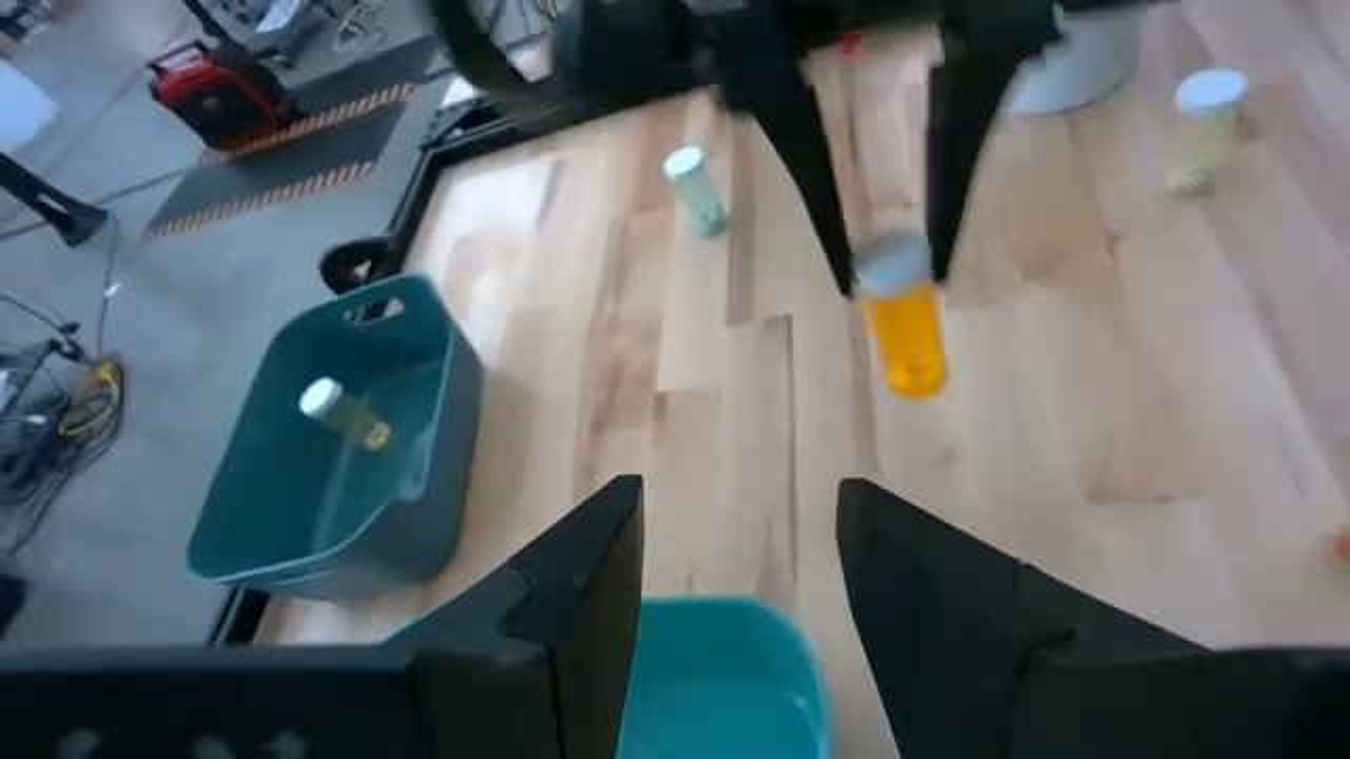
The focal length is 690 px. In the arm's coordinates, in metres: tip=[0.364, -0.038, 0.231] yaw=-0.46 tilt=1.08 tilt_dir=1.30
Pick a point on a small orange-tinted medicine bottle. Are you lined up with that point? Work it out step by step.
Small orange-tinted medicine bottle: at (910, 334)
Going straight down, the gripper lands: below the image
Offset right in the image ≈ 0.042 m
Offset up in the image ≈ 0.110 m
Image right, in the arm's axes = (cos(yaw), sin(yaw)) = (cos(-0.46), sin(-0.46)) = (0.896, -0.444)
Image up, in the arm's axes = (-sin(yaw), cos(yaw)) = (0.444, 0.896)
Move = offset right × image right + offset up × image up = 0.042 × (0.896, -0.444) + 0.110 × (0.444, 0.896) = (0.086, 0.080) m
New position = tip + move = (0.364, -0.038) + (0.086, 0.080) = (0.450, 0.042) m
Distance to move = √(0.086² + 0.080²) = 0.117 m
Lined up (within 0.02 m)? 0.117 ≥ 0.02, so no
